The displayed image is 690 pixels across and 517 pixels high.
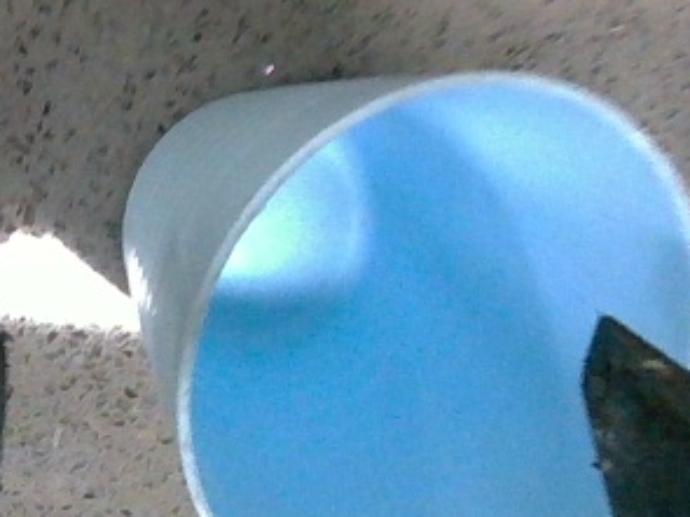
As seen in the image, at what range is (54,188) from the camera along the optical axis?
0.17m

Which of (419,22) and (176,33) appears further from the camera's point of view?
(419,22)

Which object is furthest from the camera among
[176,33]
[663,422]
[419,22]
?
[419,22]

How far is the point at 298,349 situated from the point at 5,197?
0.07m

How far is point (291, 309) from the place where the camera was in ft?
0.65

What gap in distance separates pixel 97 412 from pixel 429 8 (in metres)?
0.11

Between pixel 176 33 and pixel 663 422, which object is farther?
pixel 176 33

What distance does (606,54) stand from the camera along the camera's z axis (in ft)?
0.73

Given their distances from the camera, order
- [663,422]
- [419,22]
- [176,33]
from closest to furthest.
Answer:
[663,422] → [176,33] → [419,22]

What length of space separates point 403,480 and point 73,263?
0.08 m

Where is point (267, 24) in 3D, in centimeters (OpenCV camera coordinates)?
(-1.6, -4.7, 18.5)

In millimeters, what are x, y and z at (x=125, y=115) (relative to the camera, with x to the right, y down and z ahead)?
(-43, -28, 177)

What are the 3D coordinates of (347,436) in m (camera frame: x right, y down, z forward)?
(0.000, 0.030, 0.165)

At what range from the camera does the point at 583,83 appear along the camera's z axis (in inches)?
8.74

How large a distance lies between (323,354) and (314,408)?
17 mm

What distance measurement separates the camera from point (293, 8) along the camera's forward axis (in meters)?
0.19

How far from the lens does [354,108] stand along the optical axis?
111 mm

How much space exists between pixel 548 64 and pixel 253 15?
0.235ft

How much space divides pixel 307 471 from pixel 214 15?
8.8 cm

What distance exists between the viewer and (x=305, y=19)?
189 mm

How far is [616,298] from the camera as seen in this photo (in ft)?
0.48

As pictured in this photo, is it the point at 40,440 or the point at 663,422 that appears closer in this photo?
the point at 663,422

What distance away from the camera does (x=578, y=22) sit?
21.8 cm
